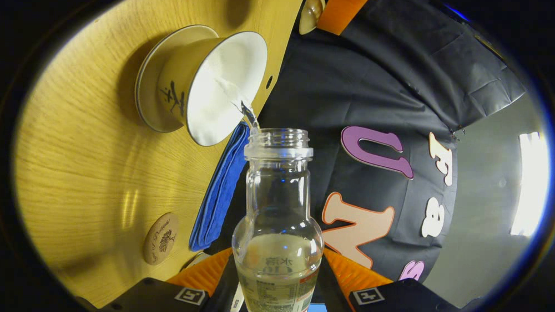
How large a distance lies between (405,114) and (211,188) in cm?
101.6

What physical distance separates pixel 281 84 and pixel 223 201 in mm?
633

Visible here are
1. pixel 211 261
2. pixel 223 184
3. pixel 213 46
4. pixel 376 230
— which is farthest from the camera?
pixel 376 230

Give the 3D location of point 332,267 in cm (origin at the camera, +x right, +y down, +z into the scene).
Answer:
(3.7, 8.3, 9.2)

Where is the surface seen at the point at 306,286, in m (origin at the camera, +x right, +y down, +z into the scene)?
(0.018, 0.094, 0.084)

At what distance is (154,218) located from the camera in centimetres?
16.0

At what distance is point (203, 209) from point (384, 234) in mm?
679

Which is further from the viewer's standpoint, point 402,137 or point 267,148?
point 402,137

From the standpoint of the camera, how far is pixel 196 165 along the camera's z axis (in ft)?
0.84

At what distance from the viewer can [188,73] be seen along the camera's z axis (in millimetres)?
73

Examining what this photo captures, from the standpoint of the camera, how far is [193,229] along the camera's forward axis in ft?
0.99

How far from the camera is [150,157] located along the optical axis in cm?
13.4

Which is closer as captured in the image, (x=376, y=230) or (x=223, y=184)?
(x=223, y=184)

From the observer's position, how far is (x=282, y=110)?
725mm

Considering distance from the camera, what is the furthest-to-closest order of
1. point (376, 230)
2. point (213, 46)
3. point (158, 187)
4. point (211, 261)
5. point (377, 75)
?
point (377, 75) > point (376, 230) > point (158, 187) > point (211, 261) > point (213, 46)

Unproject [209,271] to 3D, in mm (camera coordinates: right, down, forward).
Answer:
(-45, 83, 85)

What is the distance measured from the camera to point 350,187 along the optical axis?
0.62 metres

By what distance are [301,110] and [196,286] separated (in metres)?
0.75

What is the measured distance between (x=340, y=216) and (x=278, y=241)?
1.852ft

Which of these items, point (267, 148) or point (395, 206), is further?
point (395, 206)

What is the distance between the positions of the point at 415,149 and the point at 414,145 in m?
0.03

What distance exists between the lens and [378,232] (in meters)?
0.56

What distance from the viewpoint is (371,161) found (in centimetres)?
65.3
